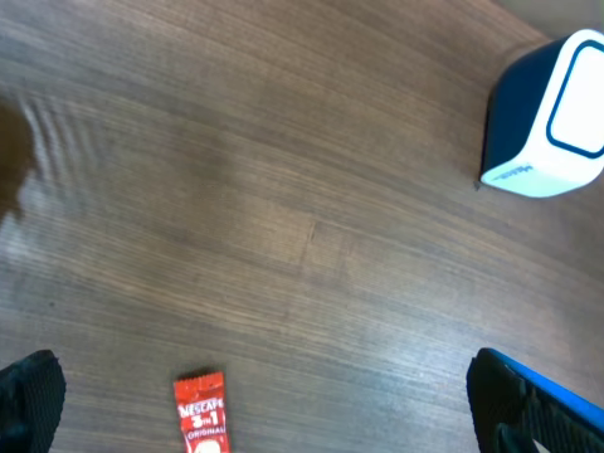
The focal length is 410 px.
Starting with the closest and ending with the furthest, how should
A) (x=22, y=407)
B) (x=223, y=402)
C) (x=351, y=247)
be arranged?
(x=22, y=407) < (x=223, y=402) < (x=351, y=247)

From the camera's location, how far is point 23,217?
0.25 metres

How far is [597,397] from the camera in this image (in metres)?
0.43

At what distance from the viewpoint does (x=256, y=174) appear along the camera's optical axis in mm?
319

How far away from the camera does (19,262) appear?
0.25 m

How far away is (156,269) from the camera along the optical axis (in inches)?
11.12

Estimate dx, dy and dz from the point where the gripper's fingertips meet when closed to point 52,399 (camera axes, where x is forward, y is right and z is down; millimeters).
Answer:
(-8, -47, 5)

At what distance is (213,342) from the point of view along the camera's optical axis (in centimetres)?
29.2

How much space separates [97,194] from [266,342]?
163 mm

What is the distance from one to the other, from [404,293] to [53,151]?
29.4 cm

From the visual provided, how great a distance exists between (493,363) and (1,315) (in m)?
0.28

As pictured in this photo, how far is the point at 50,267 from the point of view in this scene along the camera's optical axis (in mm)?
257

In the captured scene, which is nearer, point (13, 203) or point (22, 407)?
point (22, 407)

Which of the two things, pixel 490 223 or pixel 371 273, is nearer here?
pixel 371 273

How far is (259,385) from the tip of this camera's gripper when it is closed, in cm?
22.4

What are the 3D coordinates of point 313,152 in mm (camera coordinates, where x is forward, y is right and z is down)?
(340, 9, -61)

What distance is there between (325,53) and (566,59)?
19.3 cm

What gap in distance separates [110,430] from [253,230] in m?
0.17

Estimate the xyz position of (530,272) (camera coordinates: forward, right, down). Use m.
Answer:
(0.414, 0.221, 0.045)

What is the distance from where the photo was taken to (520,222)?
416 millimetres

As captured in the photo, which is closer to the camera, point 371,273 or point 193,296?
point 193,296

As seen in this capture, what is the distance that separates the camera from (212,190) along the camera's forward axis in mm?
304

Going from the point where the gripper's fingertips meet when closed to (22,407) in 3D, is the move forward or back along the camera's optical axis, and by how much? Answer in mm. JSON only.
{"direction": "back", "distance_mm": 19}

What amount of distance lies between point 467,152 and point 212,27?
0.26m

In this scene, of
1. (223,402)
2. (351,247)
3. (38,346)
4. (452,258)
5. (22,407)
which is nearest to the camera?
(22,407)

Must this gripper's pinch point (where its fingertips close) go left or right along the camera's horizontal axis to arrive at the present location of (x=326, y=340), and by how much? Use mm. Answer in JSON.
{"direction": "right", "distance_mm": 27}

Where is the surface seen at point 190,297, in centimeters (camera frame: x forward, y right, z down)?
(28.9, -8.1, 5.1)
